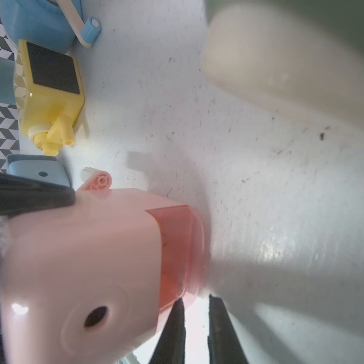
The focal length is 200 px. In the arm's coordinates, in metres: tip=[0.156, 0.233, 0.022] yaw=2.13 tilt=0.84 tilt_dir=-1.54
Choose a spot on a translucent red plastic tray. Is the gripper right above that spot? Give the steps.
Translucent red plastic tray: pixel (174, 249)
Where the gripper would land: (211, 290)
Error right in the image ≈ -0.010 m
Error up in the image ≈ 0.022 m
Image right, in the arm's axes = (cos(yaw), sin(yaw)) = (cos(2.13), sin(2.13)) = (-0.531, 0.848)
Image up, in the arm's axes = (-sin(yaw), cos(yaw)) = (-0.848, -0.531)
Move = error right × image right + error up × image up = -0.010 × (-0.531, 0.848) + 0.022 × (-0.848, -0.531) = (-0.013, -0.020) m
Target = tip + move = (0.156, 0.233) + (-0.013, -0.020) = (0.143, 0.213) m
Length of the move = √((-0.013)² + (-0.020)²) = 0.024 m
Lined up (within 0.02 m)? 0.024 ≥ 0.02, so no
